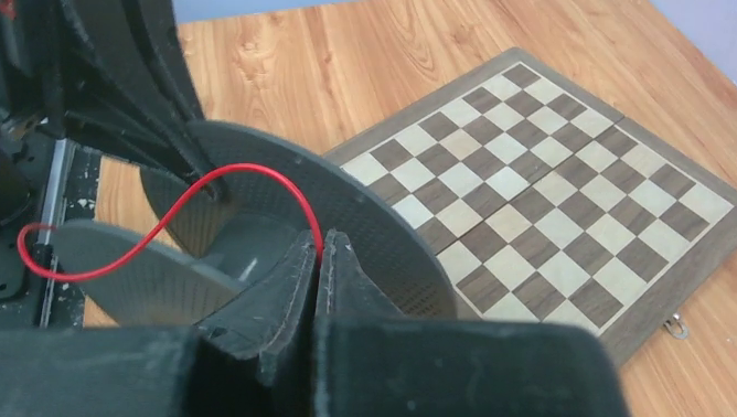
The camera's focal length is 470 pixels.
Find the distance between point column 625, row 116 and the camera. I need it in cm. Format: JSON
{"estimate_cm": 48.8}
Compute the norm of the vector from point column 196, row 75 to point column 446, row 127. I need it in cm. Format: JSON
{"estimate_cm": 29.5}
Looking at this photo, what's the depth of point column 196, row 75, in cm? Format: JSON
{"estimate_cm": 53.6}
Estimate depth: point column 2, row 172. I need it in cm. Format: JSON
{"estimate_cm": 37.9}
